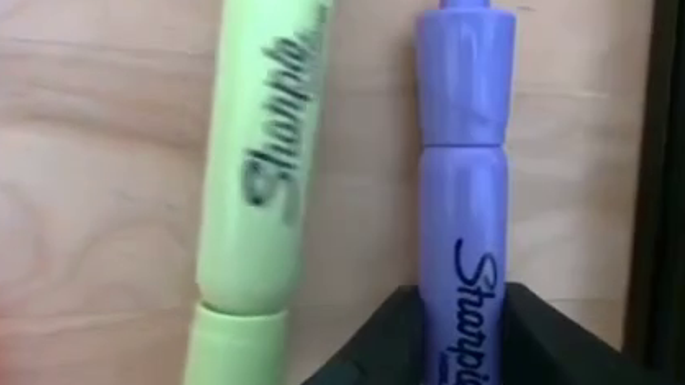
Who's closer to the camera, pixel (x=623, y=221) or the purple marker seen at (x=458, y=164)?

Should be the purple marker seen at (x=458, y=164).

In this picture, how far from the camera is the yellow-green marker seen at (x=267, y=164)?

Looks like 88 mm.

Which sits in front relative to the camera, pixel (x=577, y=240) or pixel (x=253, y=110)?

Going with pixel (x=253, y=110).

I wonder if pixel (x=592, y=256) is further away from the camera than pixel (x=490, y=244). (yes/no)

yes

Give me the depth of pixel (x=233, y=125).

The depth is 87 mm.

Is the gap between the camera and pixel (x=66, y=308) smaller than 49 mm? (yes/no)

no

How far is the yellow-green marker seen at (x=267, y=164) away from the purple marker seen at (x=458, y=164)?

About 31 mm apart.

